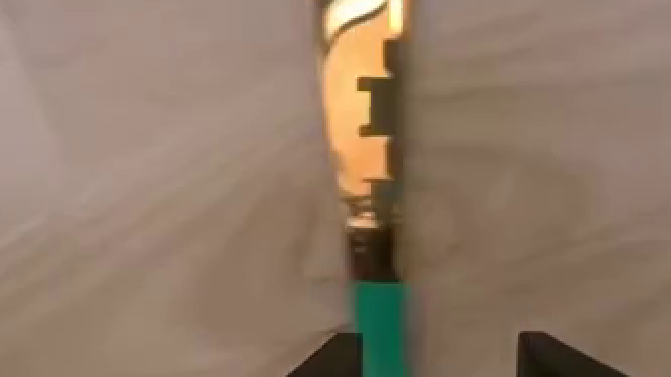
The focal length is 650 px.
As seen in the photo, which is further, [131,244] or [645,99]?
[131,244]

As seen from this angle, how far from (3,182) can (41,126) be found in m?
0.014

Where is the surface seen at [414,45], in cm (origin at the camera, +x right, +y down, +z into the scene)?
(1.3, -2.4, 11.2)

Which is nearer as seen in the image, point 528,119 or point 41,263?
point 528,119

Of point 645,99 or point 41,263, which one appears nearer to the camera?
point 645,99

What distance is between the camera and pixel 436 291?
0.385 ft

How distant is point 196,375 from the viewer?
0.128 m

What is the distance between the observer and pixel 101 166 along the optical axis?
125 millimetres

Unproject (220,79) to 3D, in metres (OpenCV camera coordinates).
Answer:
(-0.020, -0.019, 0.119)

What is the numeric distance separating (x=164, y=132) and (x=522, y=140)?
0.064m

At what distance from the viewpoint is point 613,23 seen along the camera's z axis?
0.106 m

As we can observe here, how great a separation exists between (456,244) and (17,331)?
9.0cm

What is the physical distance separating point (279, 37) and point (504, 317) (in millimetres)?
64

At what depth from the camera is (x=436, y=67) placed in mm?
112

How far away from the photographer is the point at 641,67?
10.6 cm

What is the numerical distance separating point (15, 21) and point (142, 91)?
0.086ft

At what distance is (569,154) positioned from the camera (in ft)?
0.361

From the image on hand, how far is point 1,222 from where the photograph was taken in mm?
131

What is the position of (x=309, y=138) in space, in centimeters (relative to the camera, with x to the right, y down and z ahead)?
(-0.4, -0.9, 11.8)

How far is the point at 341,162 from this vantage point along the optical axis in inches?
4.53

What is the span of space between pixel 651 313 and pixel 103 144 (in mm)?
104
